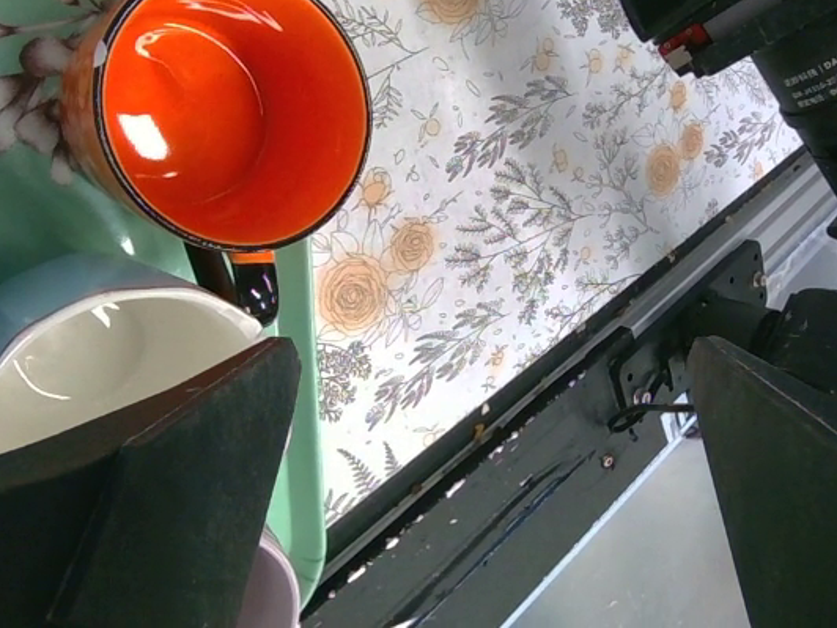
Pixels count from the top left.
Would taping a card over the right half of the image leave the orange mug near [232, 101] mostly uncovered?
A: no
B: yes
B
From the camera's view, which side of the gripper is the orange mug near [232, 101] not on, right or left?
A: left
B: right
B
